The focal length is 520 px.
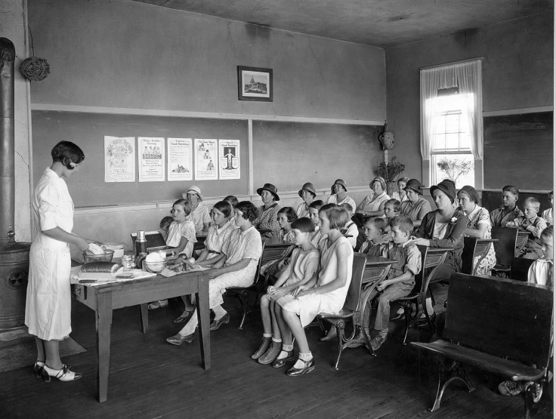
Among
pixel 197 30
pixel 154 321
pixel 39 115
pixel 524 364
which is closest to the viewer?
pixel 524 364

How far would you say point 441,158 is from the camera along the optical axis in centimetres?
1026

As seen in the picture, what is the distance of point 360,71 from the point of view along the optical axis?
10.7 m

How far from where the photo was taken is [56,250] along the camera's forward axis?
140 inches

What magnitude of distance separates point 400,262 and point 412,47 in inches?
289

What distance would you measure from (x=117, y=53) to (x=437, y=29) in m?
5.79

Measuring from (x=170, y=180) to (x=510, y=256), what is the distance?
16.4ft

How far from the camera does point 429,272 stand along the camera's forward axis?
460 centimetres

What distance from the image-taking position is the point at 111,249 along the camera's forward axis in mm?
3891

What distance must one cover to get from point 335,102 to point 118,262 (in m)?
6.89

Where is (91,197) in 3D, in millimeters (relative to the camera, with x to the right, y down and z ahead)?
(-2632, -171, 7285)

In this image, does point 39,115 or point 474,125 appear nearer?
point 39,115

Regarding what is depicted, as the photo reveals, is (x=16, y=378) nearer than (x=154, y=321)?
Yes

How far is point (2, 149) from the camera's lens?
441 cm

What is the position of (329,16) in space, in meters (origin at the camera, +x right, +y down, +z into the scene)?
(0.87, -3.25, 8.70)

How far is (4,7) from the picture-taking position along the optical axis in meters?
5.64

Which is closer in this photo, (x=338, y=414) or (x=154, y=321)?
(x=338, y=414)

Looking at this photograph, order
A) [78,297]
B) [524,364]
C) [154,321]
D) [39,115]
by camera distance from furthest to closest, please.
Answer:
[39,115] > [154,321] > [78,297] > [524,364]

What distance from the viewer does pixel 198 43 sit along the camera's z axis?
831 cm

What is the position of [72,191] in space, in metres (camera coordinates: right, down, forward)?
(-2.83, -0.25, 7.12)

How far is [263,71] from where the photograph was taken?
9.12 metres

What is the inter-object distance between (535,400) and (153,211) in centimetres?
615

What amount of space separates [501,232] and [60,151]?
4.57m
